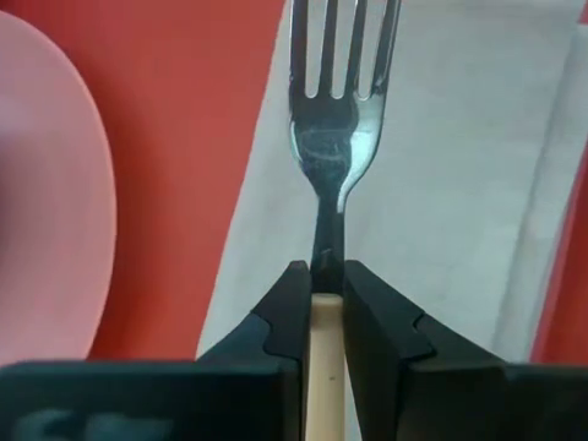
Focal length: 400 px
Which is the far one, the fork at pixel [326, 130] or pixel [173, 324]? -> Pixel [173, 324] is the farther one.
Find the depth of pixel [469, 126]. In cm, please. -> 14.4 cm, roughly.
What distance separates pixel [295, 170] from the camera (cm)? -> About 16.4 cm from the camera.
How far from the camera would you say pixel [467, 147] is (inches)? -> Pixel [467, 147] sits about 5.7 in away.
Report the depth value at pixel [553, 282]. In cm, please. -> 13.6 cm from the camera.
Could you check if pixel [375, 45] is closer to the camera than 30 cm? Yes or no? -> yes
